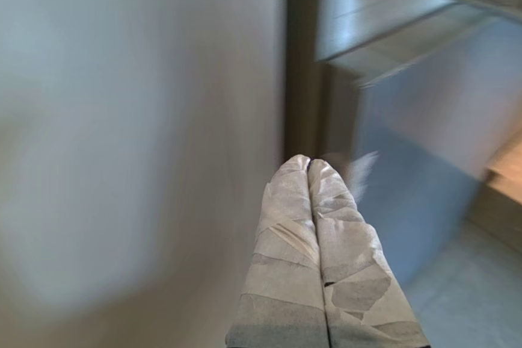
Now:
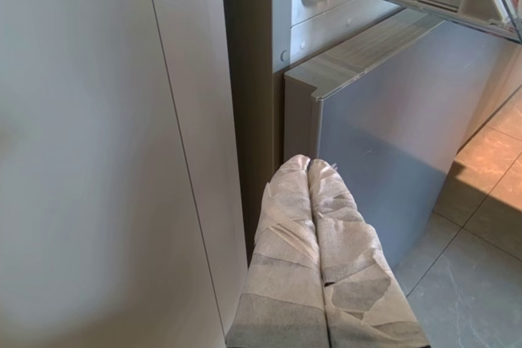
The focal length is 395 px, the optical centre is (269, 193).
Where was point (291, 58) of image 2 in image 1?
[339, 47]
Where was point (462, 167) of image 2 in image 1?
[496, 175]
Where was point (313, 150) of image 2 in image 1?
[353, 136]
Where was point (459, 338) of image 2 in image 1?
[482, 345]
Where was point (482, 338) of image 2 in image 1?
out of view
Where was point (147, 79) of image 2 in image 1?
[206, 57]
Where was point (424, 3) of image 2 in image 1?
out of view
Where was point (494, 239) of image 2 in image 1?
out of view
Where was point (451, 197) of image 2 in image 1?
[484, 205]
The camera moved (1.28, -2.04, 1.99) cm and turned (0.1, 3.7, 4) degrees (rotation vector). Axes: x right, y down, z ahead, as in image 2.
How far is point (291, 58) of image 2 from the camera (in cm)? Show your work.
In image 1: (339, 47)
Lens distortion: small
Without the rotation = (339, 47) rotated by (-0.1, -3.7, -4) degrees = (303, 45)
Shift in y = 45 − 58 = -13 px
Pixels from centre = 45 − 193 = -148 px
Depth = (focal length × move down − pixels from centre × move ahead) ÷ shift = (395 × (-2.04) − (-148) × 1.99) ÷ (-13) = (-805.8 − (-294.52)) ÷ (-13) = -511.28 ÷ (-13) = 39.3 cm
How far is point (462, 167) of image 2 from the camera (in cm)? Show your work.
In image 1: (496, 175)
Lens distortion: small
Without the rotation = (496, 175) rotated by (-0.1, -3.7, -4) degrees = (462, 162)
Shift in y = 162 − 167 = -5 px, too small to triangulate
Depth ≈ 143.9 cm
